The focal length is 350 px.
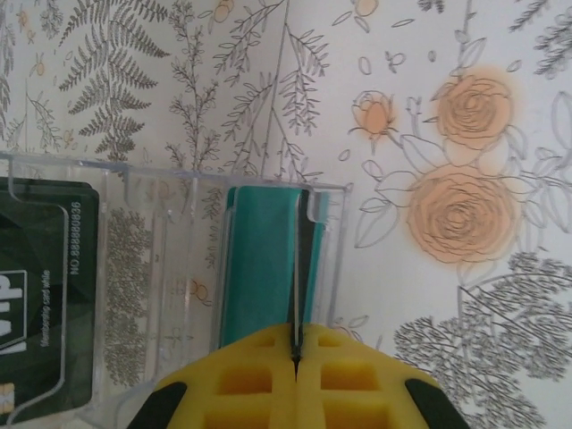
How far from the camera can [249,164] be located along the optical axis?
180 mm

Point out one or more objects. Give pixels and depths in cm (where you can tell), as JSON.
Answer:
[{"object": "clear tray", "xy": [179, 174]}, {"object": "teal credit card", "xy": [259, 268], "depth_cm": 13.7}]

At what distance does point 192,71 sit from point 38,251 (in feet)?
0.398

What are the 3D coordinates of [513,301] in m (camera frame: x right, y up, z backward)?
(0.087, -0.034, -0.134)

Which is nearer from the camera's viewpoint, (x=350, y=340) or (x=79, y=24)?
(x=350, y=340)

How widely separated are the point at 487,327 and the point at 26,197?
178 mm

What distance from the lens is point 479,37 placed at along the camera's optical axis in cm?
13.3

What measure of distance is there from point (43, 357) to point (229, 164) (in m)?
0.115

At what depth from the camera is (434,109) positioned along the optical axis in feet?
0.464

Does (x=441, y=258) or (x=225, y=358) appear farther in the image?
(x=441, y=258)

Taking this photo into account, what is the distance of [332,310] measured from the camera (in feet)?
0.546

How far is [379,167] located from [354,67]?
46mm

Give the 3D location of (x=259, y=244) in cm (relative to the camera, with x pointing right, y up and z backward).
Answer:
(-1.1, -1.1, -13.6)

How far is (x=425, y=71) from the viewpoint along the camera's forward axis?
0.465 feet

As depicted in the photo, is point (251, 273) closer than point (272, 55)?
Yes

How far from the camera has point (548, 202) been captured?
0.127m

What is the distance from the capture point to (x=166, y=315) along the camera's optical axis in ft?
0.699

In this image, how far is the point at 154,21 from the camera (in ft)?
0.661
